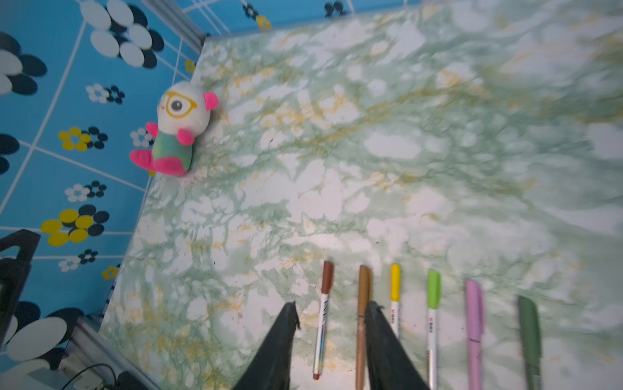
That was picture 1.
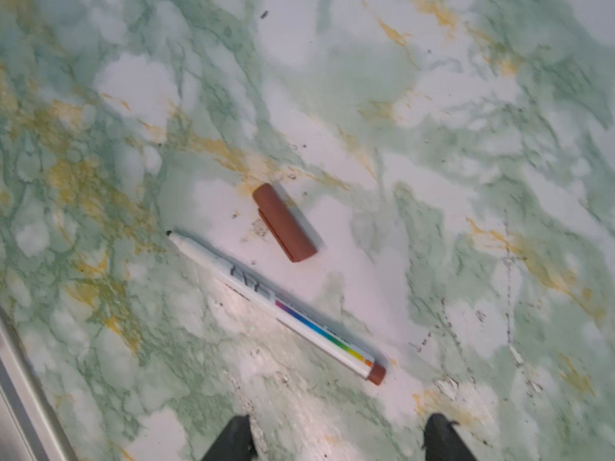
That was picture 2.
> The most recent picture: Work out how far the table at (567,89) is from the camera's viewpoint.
15.7 cm
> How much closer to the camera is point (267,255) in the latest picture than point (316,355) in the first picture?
10.7 cm
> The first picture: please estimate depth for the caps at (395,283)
27.6 cm
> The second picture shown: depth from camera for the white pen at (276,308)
17.6 cm
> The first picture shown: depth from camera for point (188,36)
61.0 cm
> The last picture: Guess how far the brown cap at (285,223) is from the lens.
17.7 cm
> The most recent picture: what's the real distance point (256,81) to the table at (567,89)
15.1 cm
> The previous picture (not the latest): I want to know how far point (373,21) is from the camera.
40.5 cm
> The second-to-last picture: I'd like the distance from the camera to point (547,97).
27.7 cm
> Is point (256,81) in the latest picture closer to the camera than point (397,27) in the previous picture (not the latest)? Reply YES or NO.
YES
